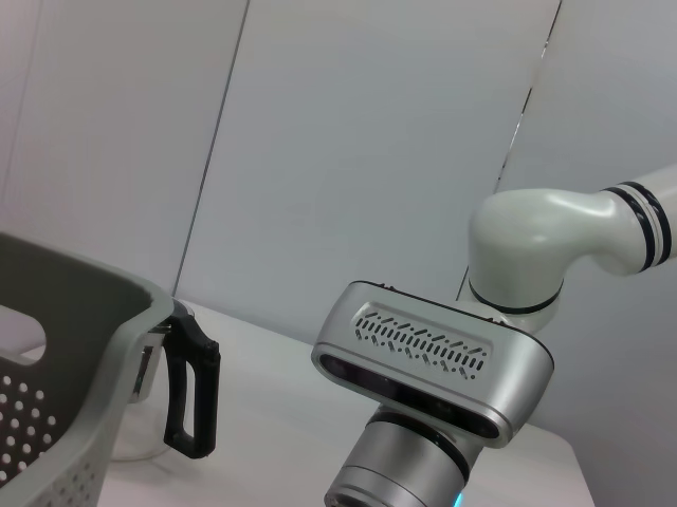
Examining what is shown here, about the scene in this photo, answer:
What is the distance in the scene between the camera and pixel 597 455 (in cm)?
88.5

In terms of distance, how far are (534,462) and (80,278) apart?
1.985 ft

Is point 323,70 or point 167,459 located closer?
point 167,459

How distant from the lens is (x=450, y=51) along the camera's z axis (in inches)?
32.83

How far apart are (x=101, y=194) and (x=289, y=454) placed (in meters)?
0.343

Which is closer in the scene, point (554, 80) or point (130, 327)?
point (130, 327)

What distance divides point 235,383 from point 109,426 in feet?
1.472

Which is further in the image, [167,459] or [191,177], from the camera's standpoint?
[191,177]

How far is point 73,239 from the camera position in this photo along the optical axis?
2.186 feet

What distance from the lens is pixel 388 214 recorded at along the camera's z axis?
34.63 inches

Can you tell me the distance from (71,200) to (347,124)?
379 mm

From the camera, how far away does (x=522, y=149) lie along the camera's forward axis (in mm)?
838

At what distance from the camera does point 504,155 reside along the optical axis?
0.844 meters

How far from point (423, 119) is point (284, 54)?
20.6cm

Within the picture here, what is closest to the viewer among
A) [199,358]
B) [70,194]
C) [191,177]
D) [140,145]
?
[199,358]

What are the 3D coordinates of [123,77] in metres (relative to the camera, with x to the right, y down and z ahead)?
(-0.217, -0.189, 0.678)

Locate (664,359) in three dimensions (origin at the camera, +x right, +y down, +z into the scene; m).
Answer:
(0.435, 0.134, 0.850)

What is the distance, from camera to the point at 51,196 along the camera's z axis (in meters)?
0.612

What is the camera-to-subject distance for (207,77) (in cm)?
85.9

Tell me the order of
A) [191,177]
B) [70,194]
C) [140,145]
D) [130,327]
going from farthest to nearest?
[191,177] > [140,145] > [70,194] > [130,327]

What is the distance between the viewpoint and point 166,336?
0.498m

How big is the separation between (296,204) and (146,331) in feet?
2.137

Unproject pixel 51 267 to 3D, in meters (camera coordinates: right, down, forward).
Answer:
(-0.139, 0.005, 0.323)
